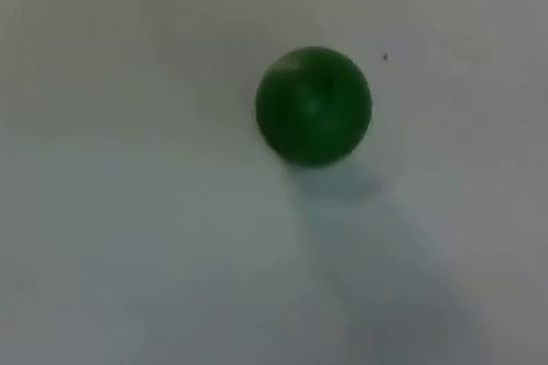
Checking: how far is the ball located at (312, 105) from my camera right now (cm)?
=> 30.6
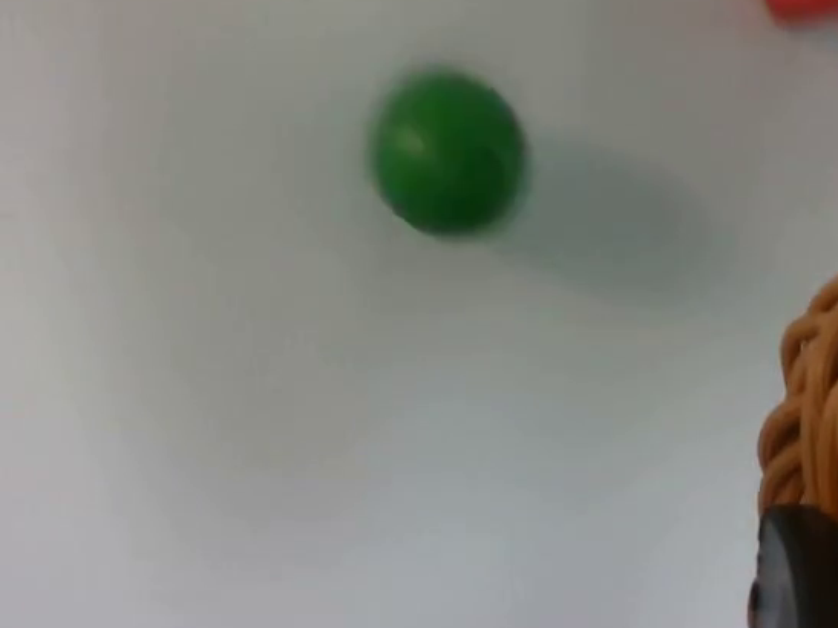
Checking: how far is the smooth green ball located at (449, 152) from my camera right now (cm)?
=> 25.1
